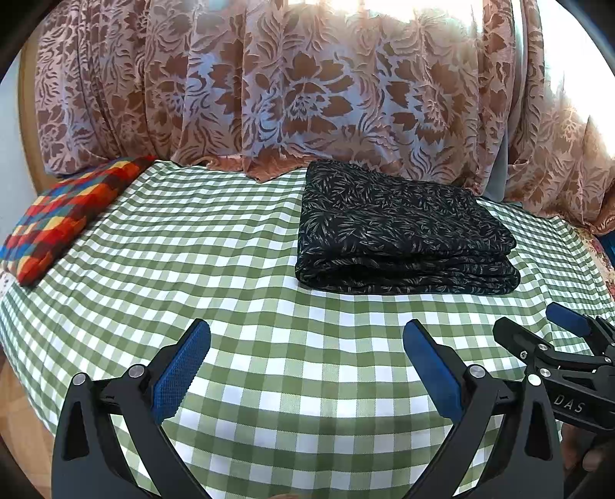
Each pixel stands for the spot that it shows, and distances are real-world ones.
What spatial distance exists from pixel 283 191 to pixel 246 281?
20.4cm

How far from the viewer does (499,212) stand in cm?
39.2

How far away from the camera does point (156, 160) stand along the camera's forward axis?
503mm

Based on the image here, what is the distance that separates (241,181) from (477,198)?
500 millimetres

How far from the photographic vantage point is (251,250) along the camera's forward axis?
0.900ft

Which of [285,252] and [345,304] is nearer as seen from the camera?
[345,304]

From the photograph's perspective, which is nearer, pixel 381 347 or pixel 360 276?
pixel 381 347

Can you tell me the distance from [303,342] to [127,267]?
256 mm

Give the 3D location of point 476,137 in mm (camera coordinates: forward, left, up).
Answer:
(338, -336, 237)

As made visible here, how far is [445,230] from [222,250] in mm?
266

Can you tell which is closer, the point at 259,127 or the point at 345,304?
the point at 345,304

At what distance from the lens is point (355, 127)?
0.42m

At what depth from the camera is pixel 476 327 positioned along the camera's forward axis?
197mm

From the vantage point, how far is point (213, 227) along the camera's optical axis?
0.31 m

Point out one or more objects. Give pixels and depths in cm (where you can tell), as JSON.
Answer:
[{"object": "multicoloured patchwork cushion", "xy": [62, 223]}, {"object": "green-and-white checked cloth", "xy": [231, 269], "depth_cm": 25.2}, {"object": "pink floral curtain", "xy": [308, 88], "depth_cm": 38.2}]

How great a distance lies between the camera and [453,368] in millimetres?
66

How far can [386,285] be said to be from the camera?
9.01 inches

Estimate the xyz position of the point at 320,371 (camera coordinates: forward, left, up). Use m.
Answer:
(0.171, -0.010, -0.090)
